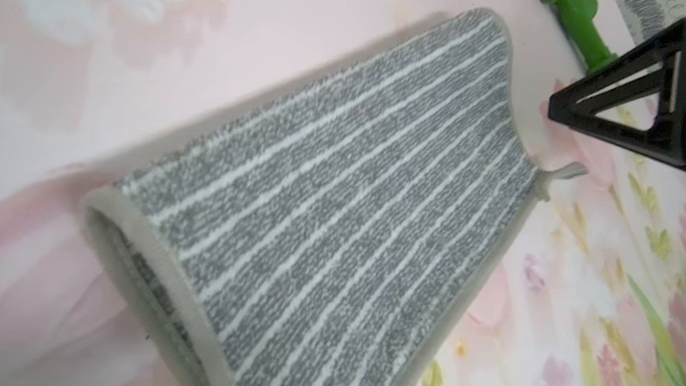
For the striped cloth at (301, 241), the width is 12.3 cm.
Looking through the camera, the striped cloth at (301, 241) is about 17.1 cm away.
